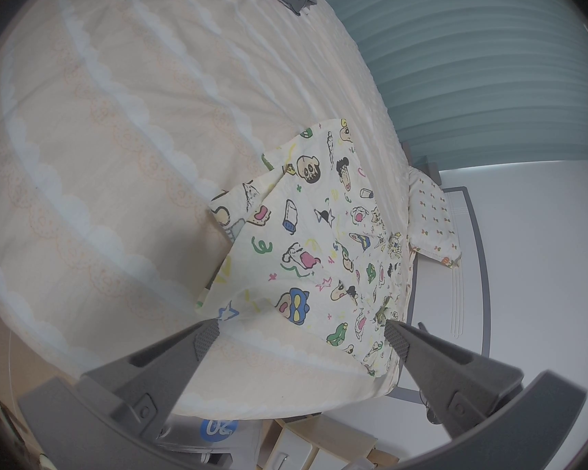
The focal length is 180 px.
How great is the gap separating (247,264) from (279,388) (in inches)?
6.46

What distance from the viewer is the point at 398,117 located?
114.4 cm

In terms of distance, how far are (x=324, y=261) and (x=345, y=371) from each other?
252 mm

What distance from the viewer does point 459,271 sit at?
2.524 feet

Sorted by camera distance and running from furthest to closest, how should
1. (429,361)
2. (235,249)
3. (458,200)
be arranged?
(458,200) > (235,249) > (429,361)

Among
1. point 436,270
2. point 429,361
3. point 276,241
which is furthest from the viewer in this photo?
point 436,270

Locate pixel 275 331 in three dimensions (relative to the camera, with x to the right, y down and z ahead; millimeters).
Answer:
(-20, 102, 172)

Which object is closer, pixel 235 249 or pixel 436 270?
pixel 235 249

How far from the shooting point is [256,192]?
157 millimetres

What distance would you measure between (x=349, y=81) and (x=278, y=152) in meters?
0.47

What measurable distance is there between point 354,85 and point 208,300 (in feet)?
2.22

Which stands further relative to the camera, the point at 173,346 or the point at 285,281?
the point at 285,281

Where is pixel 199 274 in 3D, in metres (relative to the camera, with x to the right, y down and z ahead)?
(-0.072, 0.029, 0.123)

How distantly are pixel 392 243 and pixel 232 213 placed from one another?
0.51 meters

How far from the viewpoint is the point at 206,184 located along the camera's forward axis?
0.13m

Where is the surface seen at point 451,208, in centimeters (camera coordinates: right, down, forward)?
(116.3, -20.2, 102.3)

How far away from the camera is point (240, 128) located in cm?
15.6

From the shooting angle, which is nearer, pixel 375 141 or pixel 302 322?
pixel 302 322

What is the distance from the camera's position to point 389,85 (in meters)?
0.97

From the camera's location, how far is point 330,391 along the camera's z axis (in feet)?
0.81

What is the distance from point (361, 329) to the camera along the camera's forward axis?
297mm

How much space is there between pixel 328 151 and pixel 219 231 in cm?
20.3

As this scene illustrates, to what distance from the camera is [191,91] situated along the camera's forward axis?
0.12 meters
